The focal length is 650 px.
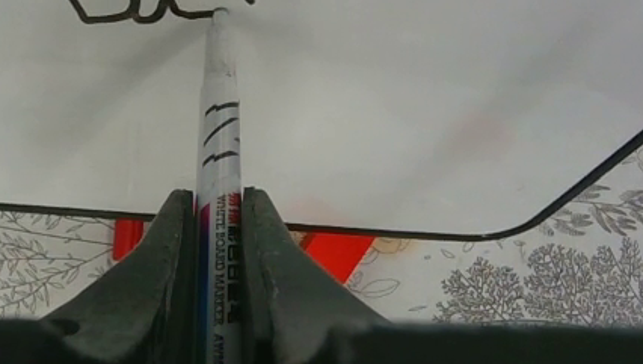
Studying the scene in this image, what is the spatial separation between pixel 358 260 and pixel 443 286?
54mm

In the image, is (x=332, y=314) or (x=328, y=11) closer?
(x=332, y=314)

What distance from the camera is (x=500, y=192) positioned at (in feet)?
0.92

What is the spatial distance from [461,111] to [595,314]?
0.20 meters

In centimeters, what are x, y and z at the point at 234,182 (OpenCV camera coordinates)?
(-1.8, 0.0, 13.6)

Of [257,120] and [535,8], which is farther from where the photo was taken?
[257,120]

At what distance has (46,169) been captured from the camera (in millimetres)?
245

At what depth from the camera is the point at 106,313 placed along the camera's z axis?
0.248 feet

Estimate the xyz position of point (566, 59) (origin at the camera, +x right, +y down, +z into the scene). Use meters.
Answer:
(0.072, -0.037, 0.205)

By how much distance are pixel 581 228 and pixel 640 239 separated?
0.04 meters

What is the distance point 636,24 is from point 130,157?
16.9 centimetres

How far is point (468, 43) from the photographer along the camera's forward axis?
0.642 feet

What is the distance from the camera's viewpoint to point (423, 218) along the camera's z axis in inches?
11.83

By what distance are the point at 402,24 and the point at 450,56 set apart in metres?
0.02

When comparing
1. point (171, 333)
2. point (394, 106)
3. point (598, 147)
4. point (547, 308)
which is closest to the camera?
point (171, 333)

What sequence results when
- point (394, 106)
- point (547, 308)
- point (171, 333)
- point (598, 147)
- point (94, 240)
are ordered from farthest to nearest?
1. point (547, 308)
2. point (94, 240)
3. point (598, 147)
4. point (394, 106)
5. point (171, 333)

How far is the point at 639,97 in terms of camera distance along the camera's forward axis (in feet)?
0.73

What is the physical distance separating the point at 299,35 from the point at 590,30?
0.08 m

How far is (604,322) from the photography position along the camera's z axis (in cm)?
37.9

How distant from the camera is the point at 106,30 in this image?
17.7cm

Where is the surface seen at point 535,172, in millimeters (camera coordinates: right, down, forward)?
(81, -4, 268)

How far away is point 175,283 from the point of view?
8.9 cm
